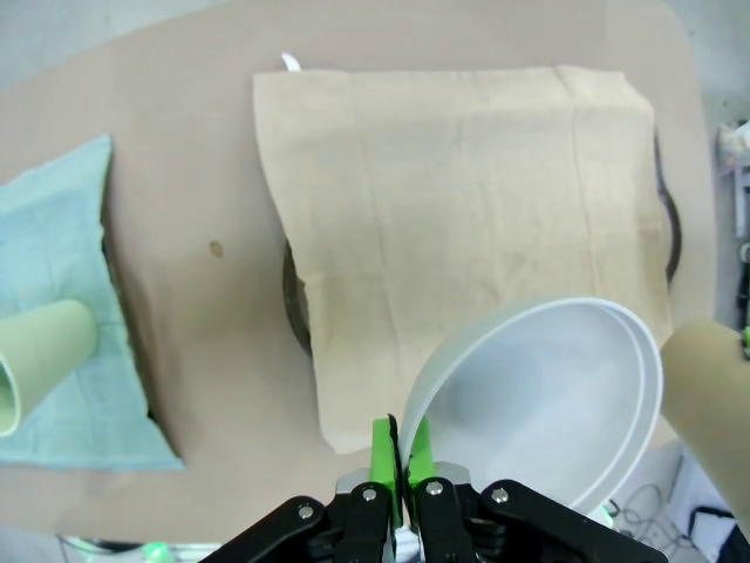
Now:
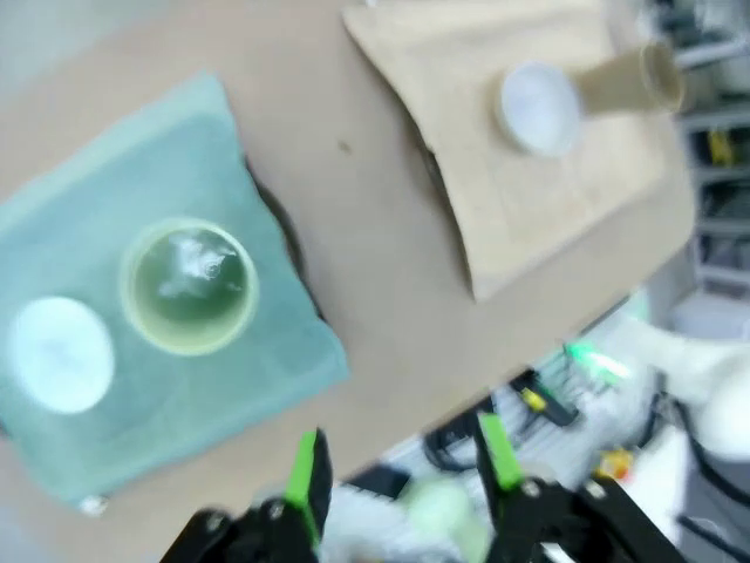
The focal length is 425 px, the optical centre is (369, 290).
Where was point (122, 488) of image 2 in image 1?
out of view
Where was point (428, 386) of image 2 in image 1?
hidden
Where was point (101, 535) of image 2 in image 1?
out of view
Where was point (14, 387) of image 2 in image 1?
out of view
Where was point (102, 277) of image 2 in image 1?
out of view
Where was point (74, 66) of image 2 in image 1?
out of view
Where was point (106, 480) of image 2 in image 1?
out of view
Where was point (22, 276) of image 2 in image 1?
out of view
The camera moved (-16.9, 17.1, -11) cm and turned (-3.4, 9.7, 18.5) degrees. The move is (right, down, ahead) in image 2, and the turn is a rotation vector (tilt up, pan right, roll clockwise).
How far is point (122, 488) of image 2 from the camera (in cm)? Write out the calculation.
Match in image 1: out of view, so can't triangulate
Estimated depth ≈ 39.9 cm
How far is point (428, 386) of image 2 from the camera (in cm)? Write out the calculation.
Match in image 1: hidden, so can't triangulate
Estimated depth ≈ 55.6 cm
